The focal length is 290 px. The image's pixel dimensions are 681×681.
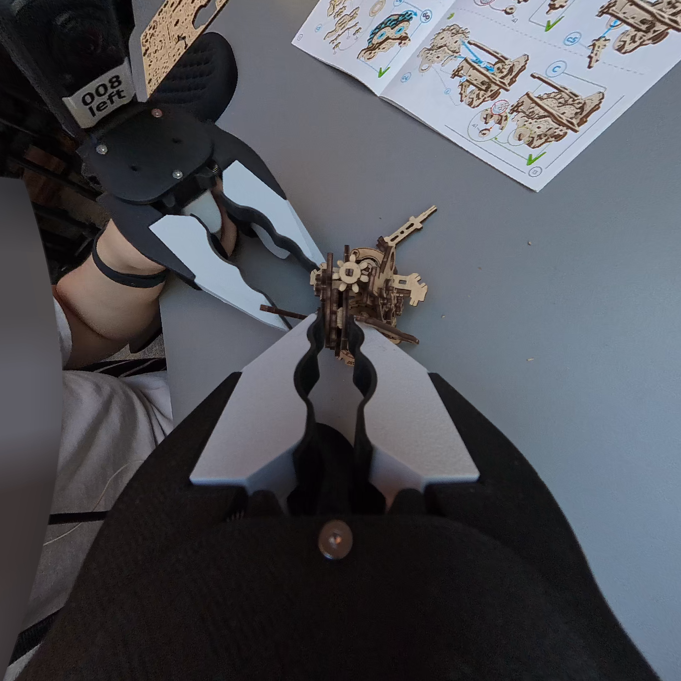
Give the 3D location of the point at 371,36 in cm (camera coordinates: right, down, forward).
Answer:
(2.5, -25.0, 23.5)

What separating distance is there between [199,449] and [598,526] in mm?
176

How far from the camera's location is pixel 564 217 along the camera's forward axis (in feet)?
0.515

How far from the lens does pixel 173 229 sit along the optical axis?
17.5cm

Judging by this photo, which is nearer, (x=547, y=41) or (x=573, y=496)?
(x=573, y=496)

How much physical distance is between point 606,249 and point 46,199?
3867mm

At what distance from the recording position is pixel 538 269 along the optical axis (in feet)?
0.522

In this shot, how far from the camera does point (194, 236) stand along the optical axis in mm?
177

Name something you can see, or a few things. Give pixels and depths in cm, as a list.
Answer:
- wooden parts sheet [173,37]: 42.7 cm
- model [409,225]: 19.5 cm
- instruction booklet [479,73]: 19.1 cm

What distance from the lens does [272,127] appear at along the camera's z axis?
288mm

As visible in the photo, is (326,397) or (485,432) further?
(326,397)

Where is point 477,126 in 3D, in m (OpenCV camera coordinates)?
(0.090, -0.140, 0.187)

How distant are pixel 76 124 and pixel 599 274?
0.290 metres

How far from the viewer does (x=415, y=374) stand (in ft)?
0.309

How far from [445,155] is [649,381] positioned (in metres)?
0.174

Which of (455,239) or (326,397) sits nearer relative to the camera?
(455,239)

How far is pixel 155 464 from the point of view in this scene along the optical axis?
67 millimetres

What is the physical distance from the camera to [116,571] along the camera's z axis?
50 mm
